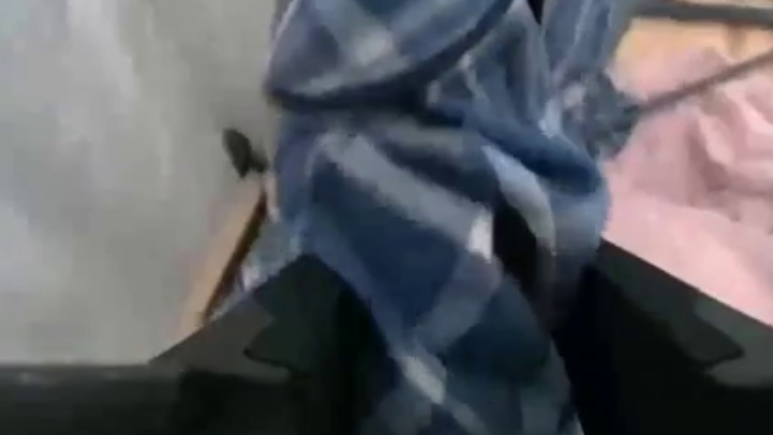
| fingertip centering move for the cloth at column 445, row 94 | left by 0.2 inches, up by 1.3 inches |
